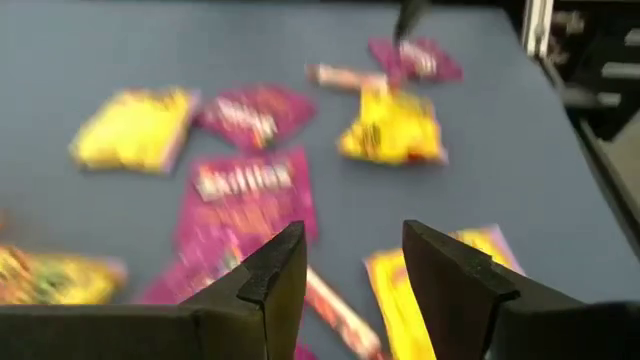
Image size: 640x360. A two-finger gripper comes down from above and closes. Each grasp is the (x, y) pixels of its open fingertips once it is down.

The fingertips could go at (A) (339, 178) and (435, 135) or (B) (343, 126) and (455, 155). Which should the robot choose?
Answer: B

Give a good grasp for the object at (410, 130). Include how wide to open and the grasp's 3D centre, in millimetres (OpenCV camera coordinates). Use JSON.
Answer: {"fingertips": [[337, 128], [454, 149]], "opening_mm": 85, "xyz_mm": [53, -33, 237]}

